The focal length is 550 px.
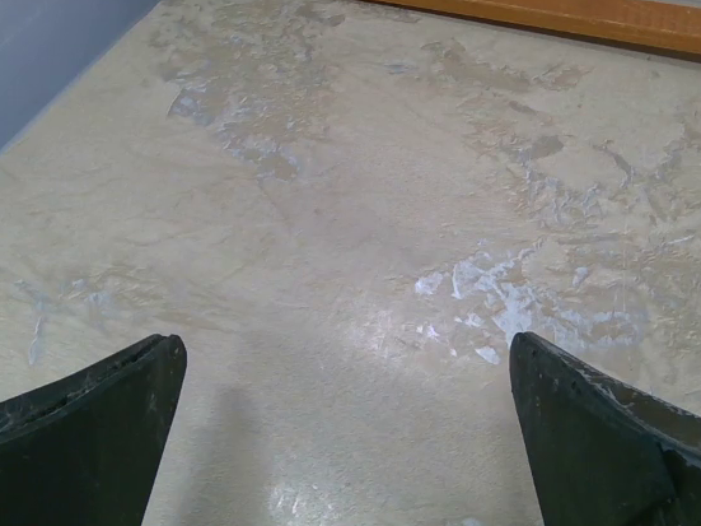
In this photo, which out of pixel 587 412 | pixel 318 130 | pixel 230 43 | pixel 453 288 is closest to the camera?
pixel 587 412

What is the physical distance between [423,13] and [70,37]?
177mm

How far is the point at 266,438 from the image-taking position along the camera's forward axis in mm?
177

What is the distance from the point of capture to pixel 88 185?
22.9 centimetres

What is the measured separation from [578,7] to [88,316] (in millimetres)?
243

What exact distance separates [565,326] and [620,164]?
0.077 m

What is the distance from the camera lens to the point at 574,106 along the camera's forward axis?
23.2cm

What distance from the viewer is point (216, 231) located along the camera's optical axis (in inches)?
8.44

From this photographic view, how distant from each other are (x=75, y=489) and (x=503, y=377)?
129mm

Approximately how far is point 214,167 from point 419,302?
0.103m

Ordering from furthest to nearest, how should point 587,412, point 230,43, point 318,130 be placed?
point 230,43 → point 318,130 → point 587,412

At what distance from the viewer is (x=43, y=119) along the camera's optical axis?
24.9 centimetres

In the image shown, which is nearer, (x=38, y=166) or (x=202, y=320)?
(x=202, y=320)

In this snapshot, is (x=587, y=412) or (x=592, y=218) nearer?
(x=587, y=412)

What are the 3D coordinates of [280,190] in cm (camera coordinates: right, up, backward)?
(-2.8, 2.9, -22.1)

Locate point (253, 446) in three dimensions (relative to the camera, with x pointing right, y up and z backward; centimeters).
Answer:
(-3.1, -5.8, -17.6)

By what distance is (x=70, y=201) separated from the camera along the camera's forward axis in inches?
8.89

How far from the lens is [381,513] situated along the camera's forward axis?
0.164m

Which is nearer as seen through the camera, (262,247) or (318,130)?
(262,247)

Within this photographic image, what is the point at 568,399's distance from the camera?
0.342 ft

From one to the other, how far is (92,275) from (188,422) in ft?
0.232

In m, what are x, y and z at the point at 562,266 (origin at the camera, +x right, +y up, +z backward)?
(0.078, -0.001, -0.197)

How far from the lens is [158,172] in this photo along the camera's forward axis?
0.230 m
